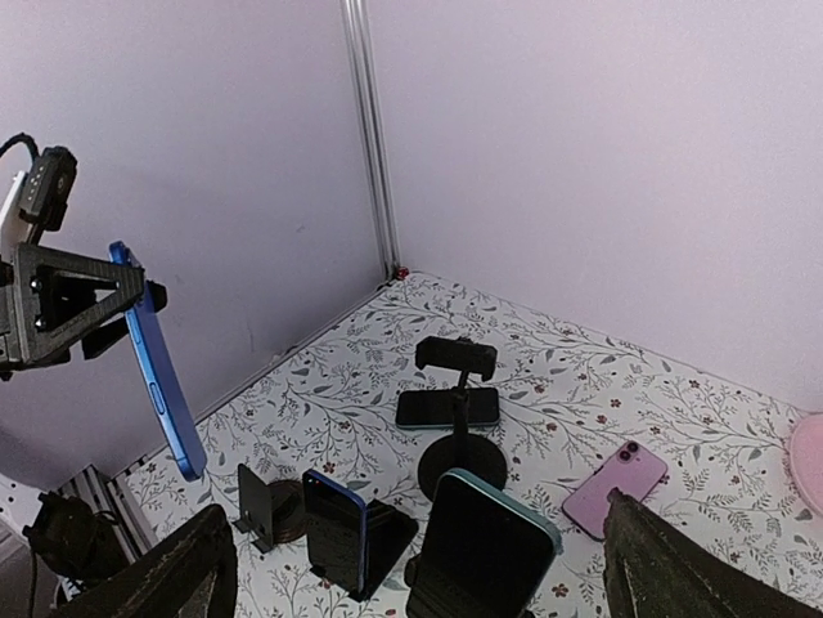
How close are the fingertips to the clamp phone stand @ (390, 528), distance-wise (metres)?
0.419 m
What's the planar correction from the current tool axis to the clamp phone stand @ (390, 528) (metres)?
0.027 m to the left; 0.339 m down
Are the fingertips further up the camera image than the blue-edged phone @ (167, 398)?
no
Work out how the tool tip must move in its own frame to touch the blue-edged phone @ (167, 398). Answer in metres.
0.133 m to the left; 0.046 m down; 0.105 m forward
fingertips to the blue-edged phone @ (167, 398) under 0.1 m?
no
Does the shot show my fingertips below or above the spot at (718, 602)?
above
